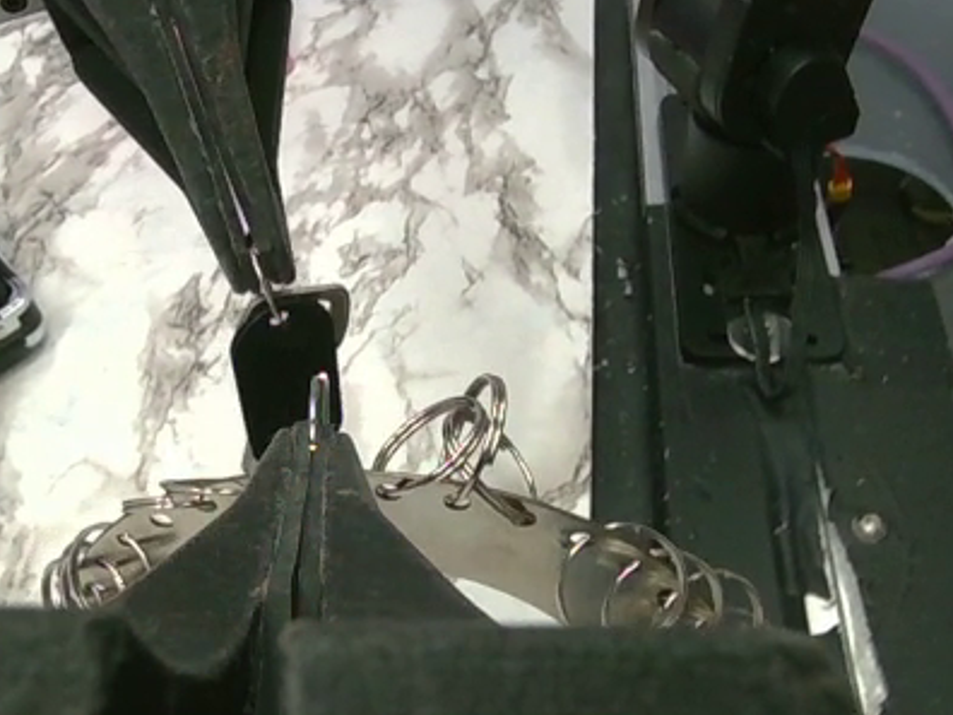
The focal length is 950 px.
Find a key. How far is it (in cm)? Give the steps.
Position in the image: (287, 338)
Edges: (234, 371), (338, 371)
Apparent size = 338 - 234 = 104 px
Actual size: about 2.1 cm
Depth = focal length * actual size / apparent size = 950 * 2.1 / 104 = 19.2 cm
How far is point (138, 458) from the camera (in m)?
0.431
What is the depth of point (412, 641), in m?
0.033
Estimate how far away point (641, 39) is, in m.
0.419
